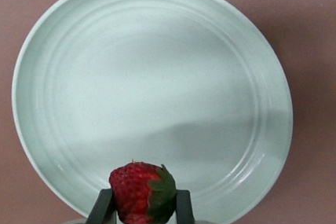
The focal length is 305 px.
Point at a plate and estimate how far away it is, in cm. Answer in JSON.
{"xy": [67, 57], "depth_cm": 22.5}
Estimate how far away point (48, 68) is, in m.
0.225
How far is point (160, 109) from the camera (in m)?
0.229
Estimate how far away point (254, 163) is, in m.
0.219
